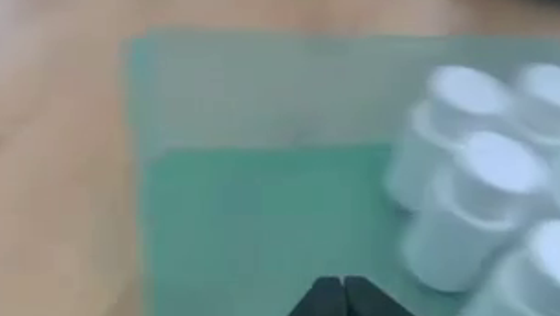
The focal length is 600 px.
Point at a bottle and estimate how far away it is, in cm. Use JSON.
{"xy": [489, 182], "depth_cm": 23.7}
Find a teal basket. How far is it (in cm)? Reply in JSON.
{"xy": [268, 112], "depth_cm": 31.6}
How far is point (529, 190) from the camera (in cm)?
23.9
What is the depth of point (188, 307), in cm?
25.7
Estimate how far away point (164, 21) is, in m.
0.396
